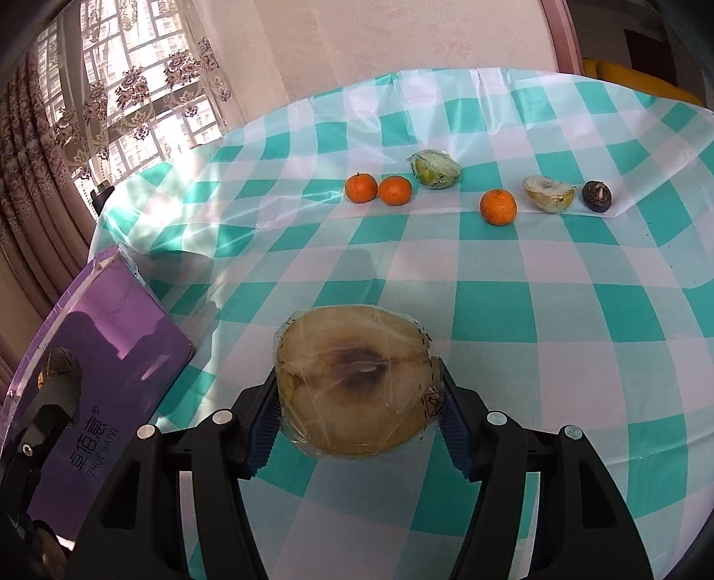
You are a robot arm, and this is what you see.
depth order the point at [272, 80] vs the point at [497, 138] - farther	the point at [272, 80]
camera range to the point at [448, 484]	10.3cm
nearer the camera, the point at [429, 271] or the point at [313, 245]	the point at [429, 271]
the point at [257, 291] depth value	27.0cm
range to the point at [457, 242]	23.7cm
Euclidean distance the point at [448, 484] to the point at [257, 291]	24.2cm
